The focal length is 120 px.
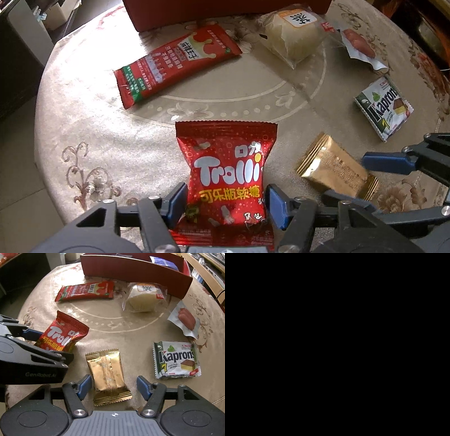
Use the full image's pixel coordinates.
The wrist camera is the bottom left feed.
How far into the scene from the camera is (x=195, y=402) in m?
0.05

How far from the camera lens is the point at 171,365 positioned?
14.9 cm

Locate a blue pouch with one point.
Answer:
[163, 263]

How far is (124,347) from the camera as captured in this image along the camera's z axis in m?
0.18

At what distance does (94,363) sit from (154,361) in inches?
3.51

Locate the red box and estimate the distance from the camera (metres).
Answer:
(131, 267), 0.224 metres

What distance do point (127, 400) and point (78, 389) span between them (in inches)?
3.05

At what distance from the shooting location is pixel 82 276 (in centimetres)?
29.2

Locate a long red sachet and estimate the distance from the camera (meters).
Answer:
(85, 290), 0.238 meters

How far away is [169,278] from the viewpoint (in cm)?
20.6

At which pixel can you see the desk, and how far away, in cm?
(131, 332), 19.3 cm

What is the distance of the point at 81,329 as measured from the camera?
0.17 m

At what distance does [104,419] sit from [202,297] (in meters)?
0.37

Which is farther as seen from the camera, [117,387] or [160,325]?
[160,325]

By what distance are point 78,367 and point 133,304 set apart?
0.14m

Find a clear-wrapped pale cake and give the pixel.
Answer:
[144, 298]

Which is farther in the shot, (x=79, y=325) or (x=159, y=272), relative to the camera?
(x=159, y=272)

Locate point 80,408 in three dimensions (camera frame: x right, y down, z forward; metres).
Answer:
(-0.019, 0.037, 0.059)

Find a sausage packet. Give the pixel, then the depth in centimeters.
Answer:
(185,320), 17.3 centimeters

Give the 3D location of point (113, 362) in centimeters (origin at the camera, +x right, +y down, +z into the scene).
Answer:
(0.2, 2.1, 14.1)

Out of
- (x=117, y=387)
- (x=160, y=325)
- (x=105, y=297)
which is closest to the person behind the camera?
(x=117, y=387)

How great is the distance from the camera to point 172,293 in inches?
9.24

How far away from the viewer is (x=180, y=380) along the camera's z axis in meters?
0.15
